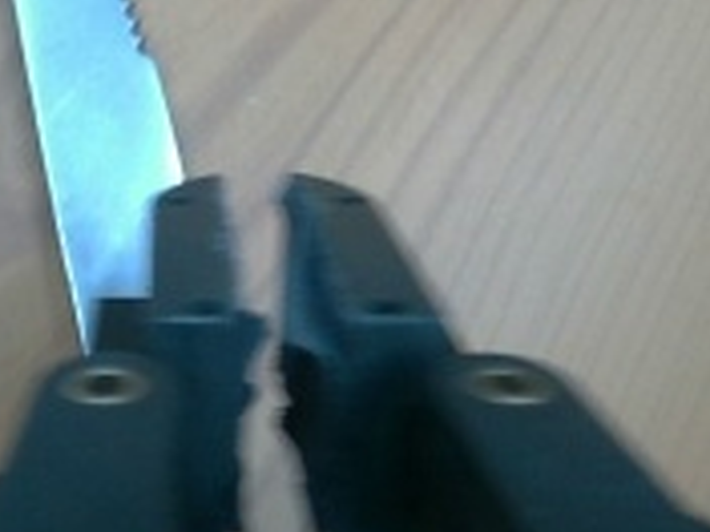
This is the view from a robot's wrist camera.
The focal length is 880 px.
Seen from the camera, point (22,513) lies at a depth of 5.8 centimeters.
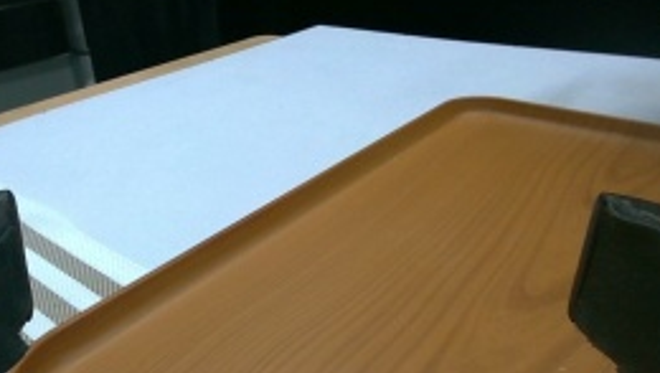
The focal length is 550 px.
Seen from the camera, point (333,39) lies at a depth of 67.6 centimeters.
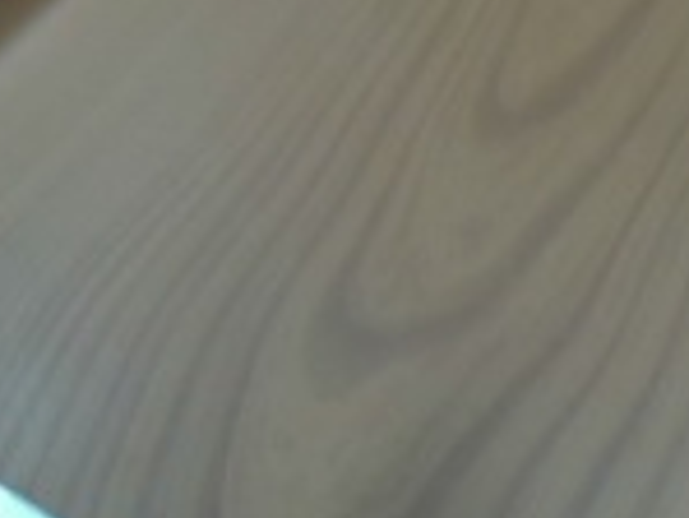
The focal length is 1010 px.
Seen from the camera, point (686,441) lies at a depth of 20.0 centimeters.
